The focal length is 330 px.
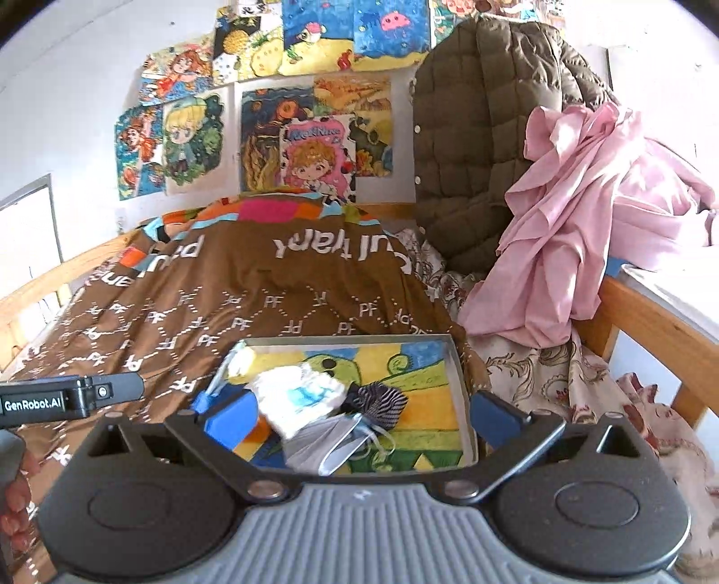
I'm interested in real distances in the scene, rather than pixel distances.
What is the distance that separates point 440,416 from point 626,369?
0.278 meters

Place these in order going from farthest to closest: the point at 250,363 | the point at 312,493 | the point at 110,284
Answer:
the point at 110,284
the point at 250,363
the point at 312,493

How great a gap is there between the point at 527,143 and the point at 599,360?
36.8cm

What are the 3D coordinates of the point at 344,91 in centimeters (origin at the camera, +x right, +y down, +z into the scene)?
(-6.6, -74.3, 94.5)

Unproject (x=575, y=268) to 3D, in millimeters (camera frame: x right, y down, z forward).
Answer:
(279, -58, 373)

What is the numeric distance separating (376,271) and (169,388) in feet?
1.381

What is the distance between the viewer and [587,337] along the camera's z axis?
0.410 meters

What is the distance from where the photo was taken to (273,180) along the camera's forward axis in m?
1.058

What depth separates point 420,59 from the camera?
883 mm

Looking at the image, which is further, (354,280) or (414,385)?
(354,280)

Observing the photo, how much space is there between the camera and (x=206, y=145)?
99.1 centimetres

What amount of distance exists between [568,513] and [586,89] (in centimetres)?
90.1

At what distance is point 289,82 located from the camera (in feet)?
3.022

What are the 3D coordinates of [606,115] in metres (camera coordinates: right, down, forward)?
(0.403, -0.327, 0.367)

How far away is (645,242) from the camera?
0.333 meters

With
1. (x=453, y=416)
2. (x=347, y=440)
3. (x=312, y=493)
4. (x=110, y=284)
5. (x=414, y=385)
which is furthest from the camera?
(x=110, y=284)

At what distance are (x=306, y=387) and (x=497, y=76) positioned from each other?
0.702m

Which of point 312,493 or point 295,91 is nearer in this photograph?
point 312,493

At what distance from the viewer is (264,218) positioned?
0.743 m

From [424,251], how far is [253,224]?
417mm

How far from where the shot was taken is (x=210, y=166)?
1025 mm

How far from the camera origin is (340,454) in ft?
1.057

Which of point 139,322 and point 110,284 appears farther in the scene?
point 110,284
